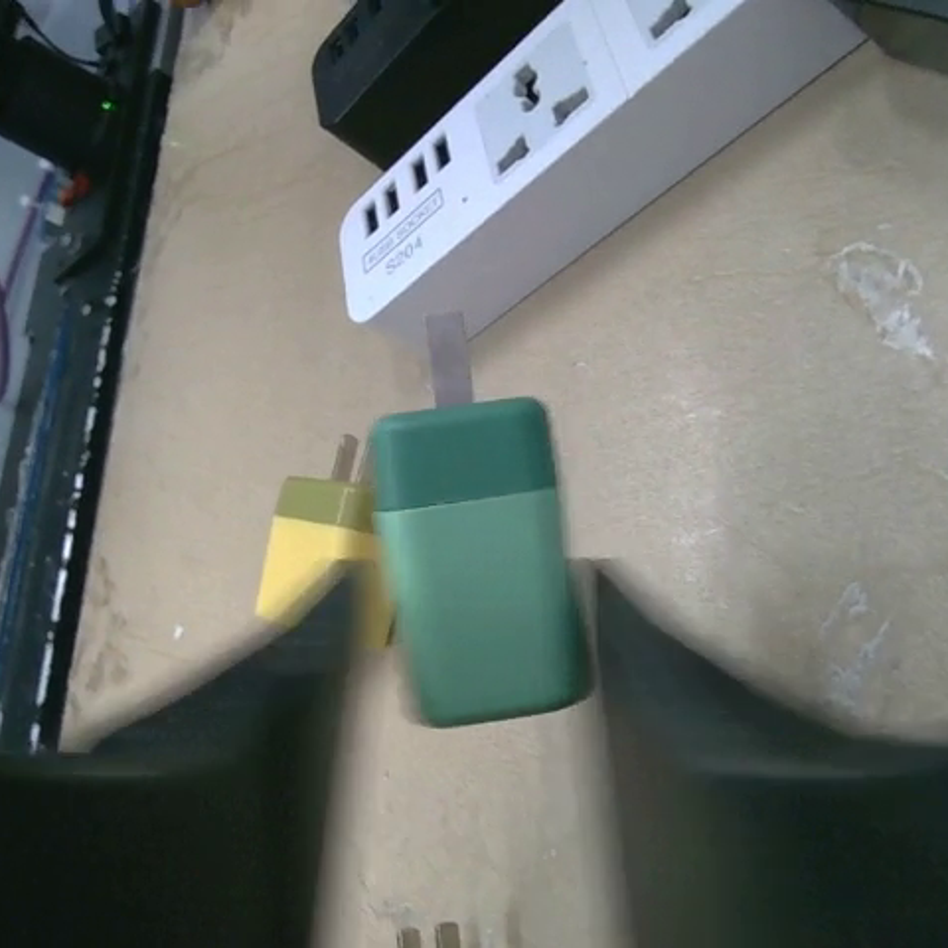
### Teleop here, how wide is the green adapter so I can set the jaws, in millimetres? Use a full sentence.
From the image, the width of the green adapter is estimated at 23 millimetres.

### Between the yellow plug located at (324, 508) and the green adapter, what's closest to the camera? Use a full sentence.
Between the yellow plug located at (324, 508) and the green adapter, the one closer to the camera is the green adapter.

### How long is the green adapter, in millimetres? Use a full sentence.
Along its longest axis, the green adapter measures 40 millimetres.

### How far from the green adapter located at (465, 455) is the yellow plug located at (324, 508), in millimetres? Use a full sentence.
A string stretched from the yellow plug located at (324, 508) to the green adapter located at (465, 455) would measure 143 millimetres.

